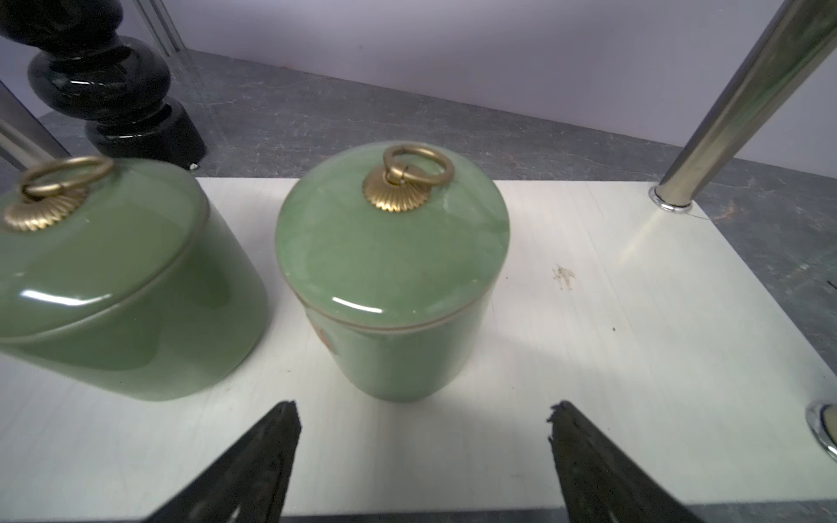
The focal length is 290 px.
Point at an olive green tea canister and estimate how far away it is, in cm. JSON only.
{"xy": [135, 297], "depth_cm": 9.4}
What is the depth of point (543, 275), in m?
0.192
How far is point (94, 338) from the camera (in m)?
0.093
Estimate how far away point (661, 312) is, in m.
0.178
